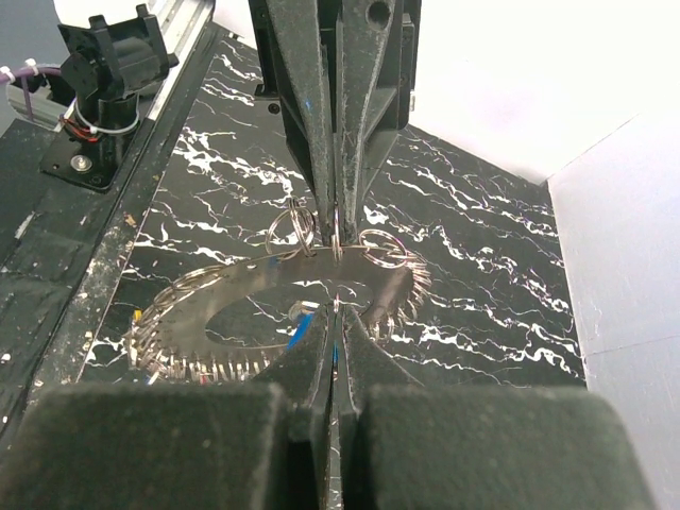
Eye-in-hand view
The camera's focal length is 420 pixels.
Which of these is closer to the viewer: point (x=318, y=360) or point (x=557, y=81)?
=> point (x=318, y=360)
How much farther than point (x=30, y=402) is point (x=587, y=228) from the camera in metres? Round it.
=> roughly 0.41 m
How far does point (x=49, y=304) lie from the point of view of this shot in metres? Round it.
=> roughly 0.39 m
